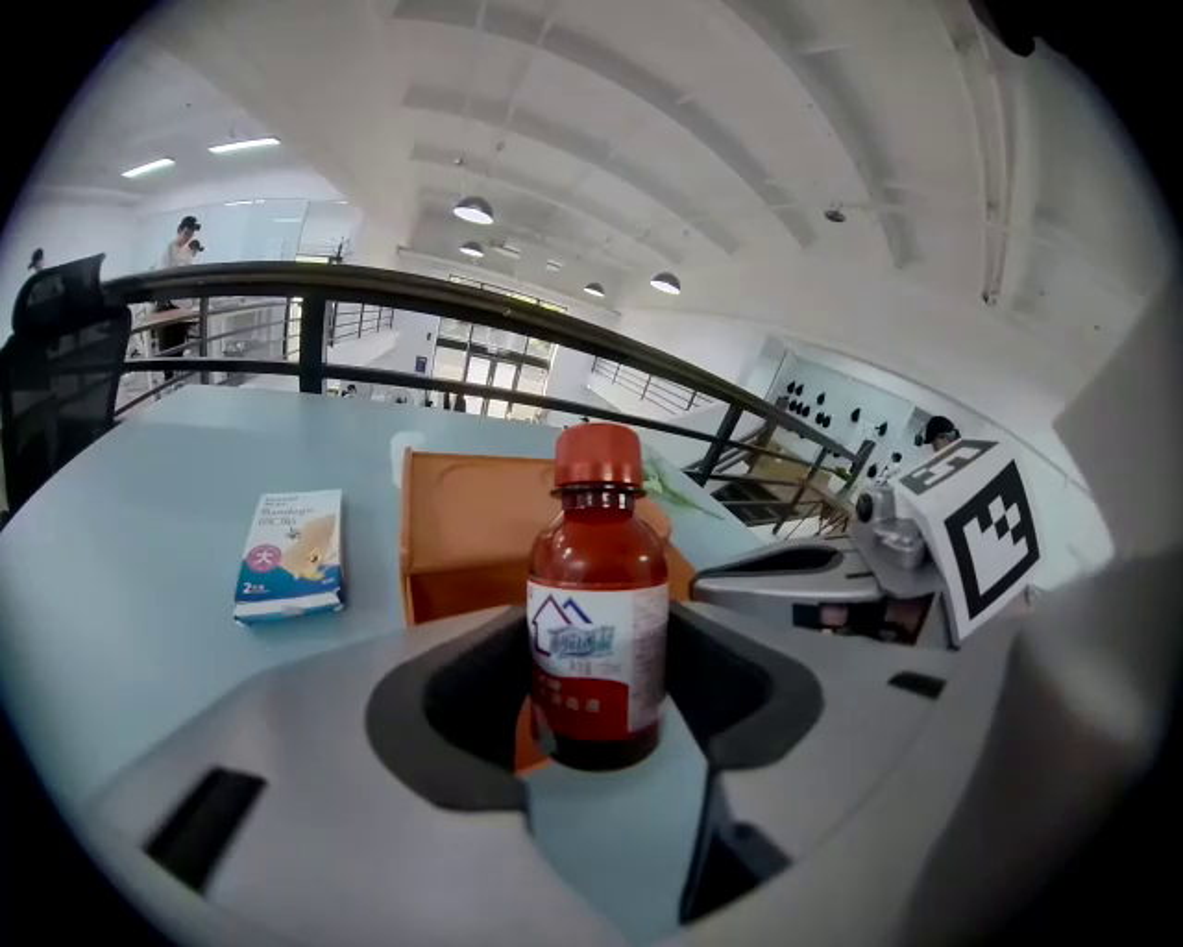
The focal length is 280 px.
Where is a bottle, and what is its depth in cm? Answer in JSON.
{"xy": [597, 609], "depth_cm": 6.8}
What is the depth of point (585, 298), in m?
5.459
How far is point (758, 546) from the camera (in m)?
0.473
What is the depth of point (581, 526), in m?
0.080
